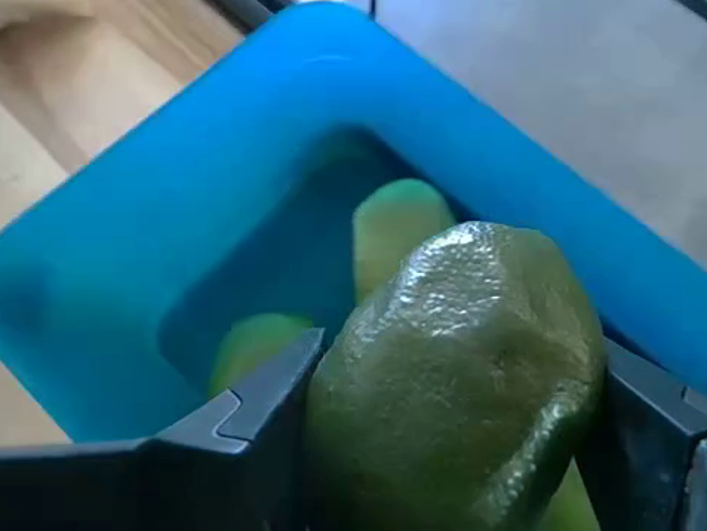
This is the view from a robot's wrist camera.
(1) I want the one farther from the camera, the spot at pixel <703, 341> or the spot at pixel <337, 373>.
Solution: spot at pixel <703, 341>
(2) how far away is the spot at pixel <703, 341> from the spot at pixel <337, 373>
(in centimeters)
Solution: 10.4
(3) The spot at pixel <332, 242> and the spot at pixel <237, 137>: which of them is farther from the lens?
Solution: spot at pixel <332, 242>
